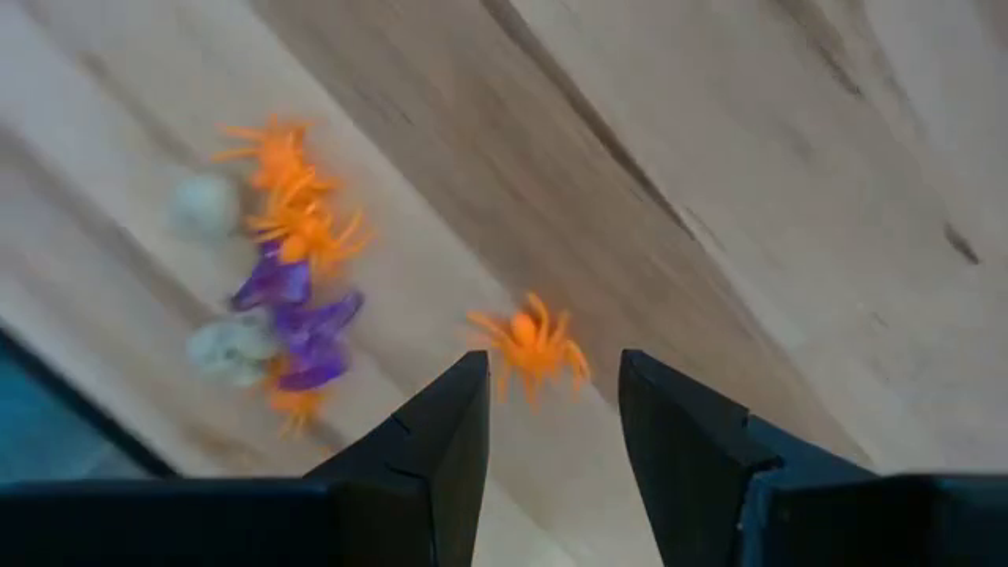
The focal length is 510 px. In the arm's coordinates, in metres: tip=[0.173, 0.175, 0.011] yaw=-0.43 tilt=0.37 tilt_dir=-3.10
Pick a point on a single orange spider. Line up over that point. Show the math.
Single orange spider: pixel (529, 342)
Where the gripper would land: (583, 320)
Gap right in the picture ≈ -0.014 m
Gap up in the picture ≈ -0.008 m
Picture right, in the arm's axes = (cos(yaw), sin(yaw)) = (cos(-0.43), sin(-0.43)) = (0.909, -0.417)
Picture up, in the arm's axes = (-sin(yaw), cos(yaw)) = (0.417, 0.909)
Move = gap right * picture right + gap up * picture up = -0.014 * (0.909, -0.417) + (-0.008) * (0.417, 0.909) = (-0.016, -0.001) m
Target = tip + move = (0.173, 0.175) + (-0.016, -0.001) = (0.157, 0.174) m
Length of the move = sqrt((-0.016)^2 + (-0.001)^2) = 0.016 m
Lined up already (within 0.02 m)? 0.016 < 0.02, so yes
